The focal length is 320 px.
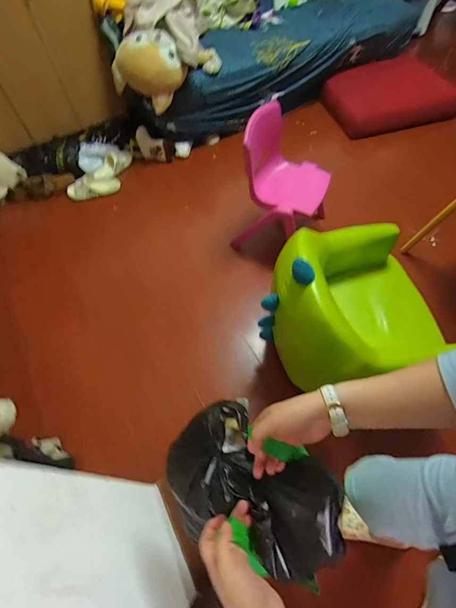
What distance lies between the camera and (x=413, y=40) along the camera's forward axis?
2.128m

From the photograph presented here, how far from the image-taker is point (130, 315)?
1366 mm

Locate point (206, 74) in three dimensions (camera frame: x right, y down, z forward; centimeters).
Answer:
(-10.7, -114.0, 161.5)

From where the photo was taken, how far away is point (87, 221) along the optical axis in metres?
1.630

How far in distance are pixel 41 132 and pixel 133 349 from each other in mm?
1423

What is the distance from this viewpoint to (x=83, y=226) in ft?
5.299

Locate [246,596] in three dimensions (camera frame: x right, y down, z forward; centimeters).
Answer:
(1.9, 29.8, 33.1)

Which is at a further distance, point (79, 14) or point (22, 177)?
point (22, 177)

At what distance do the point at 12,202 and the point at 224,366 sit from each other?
1.436 metres

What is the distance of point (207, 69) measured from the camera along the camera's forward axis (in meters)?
1.606

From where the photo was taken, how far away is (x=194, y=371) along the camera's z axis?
1.246 meters

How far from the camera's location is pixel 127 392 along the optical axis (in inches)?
46.35

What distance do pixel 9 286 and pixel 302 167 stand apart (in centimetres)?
143.9

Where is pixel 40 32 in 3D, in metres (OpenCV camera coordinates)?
(-0.857, -1.242, 1.487)

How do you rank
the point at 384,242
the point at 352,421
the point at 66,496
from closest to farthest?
the point at 352,421
the point at 66,496
the point at 384,242

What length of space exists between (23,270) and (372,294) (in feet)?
4.983

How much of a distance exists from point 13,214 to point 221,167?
43.80 inches

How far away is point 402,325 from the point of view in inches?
40.35

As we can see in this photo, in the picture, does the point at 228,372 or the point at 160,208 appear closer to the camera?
the point at 228,372

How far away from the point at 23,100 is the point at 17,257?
0.823 metres

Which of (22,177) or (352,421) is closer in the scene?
(352,421)

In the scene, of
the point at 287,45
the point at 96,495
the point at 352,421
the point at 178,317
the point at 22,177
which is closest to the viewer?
the point at 352,421

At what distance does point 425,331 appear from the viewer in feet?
3.298
